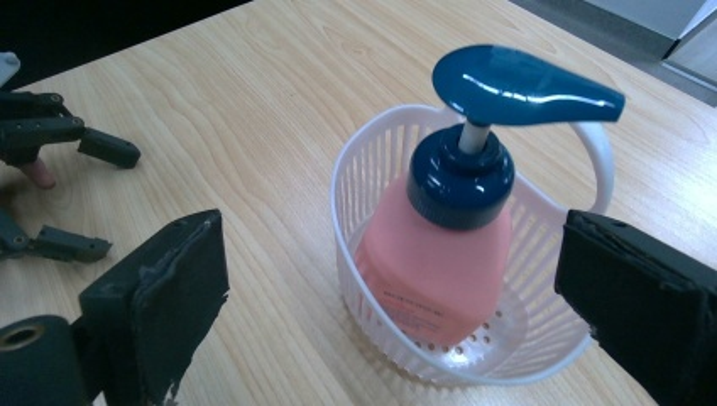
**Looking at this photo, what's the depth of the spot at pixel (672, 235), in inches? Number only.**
10.2

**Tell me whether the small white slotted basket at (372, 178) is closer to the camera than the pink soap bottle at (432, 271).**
no

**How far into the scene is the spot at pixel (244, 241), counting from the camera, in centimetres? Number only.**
26.6

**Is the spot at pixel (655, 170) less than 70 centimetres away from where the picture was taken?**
yes

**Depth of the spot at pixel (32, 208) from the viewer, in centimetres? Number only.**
28.8

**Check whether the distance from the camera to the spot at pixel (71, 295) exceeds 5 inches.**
yes

